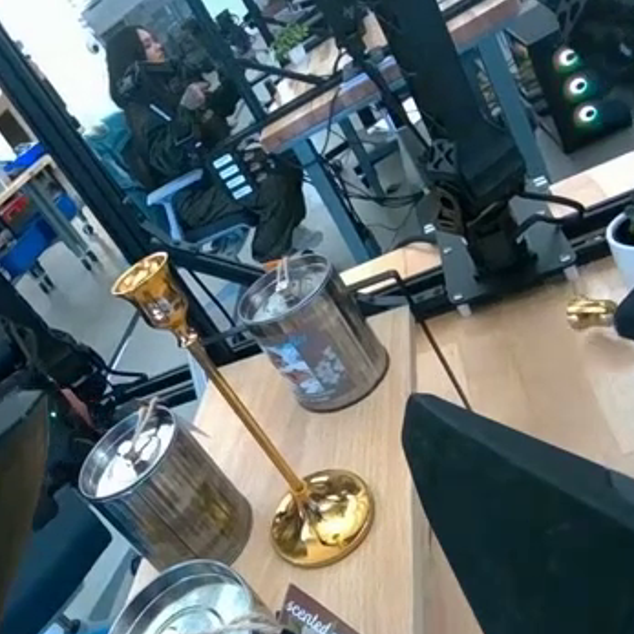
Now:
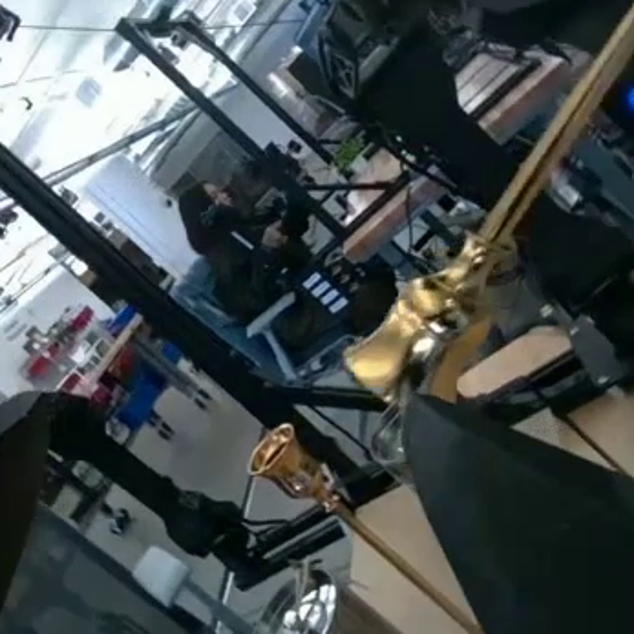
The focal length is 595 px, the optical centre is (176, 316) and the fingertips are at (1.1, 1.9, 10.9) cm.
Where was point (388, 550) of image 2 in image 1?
[233, 393]
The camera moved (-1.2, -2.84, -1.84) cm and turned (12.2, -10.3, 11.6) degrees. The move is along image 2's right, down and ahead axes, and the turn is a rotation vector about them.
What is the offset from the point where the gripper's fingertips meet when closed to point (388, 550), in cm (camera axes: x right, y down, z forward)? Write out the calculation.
Match in image 1: (233, 393)
Lens distortion: small
Without the rotation = (233, 393) rotated by (-12.2, 10.3, -11.6) degrees = (379, 507)
Parallax in y = 507 - 550 = -43 px
Pixels from centre = 507 - 316 = 191 px
Depth = (focal length * move down - pixels from centre * move ahead) / parallax = (595 * (-2.84) - 191 * (-1.84)) / (-43) = (-1689.8 - (-351.44)) / (-43) = -1338.36 / (-43) = 31.1 cm
Right of the camera ≈ 11.2 cm
Down from the camera ≈ 12.4 cm
Offset = (right, down, depth) - fingertips = (11.2, 12.4, 31.1) - (1.1, 1.9, 10.9) = (10.1, 10.5, 20.2) cm
Between the fingers? no
